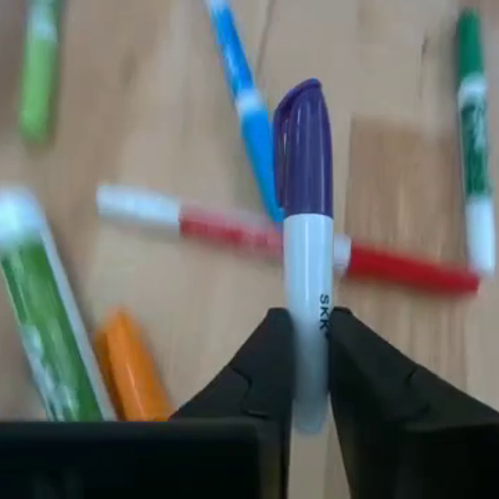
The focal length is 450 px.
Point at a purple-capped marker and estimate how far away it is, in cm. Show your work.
Location: (302, 136)
Endpoints: (301, 84), (311, 433)
Apparent size = √((311 − 301)² + (433 − 84)²) = 349 px
Actual size ≈ 8.5 cm
Depth = focal length × actual size / apparent size = 450 × 8.5 / 349 = 11.0 cm
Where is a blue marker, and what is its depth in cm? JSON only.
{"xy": [254, 115], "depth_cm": 17.6}
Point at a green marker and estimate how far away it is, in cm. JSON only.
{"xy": [56, 344], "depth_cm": 12.7}
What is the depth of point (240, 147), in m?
0.179
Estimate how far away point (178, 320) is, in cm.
14.9
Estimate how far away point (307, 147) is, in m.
0.111
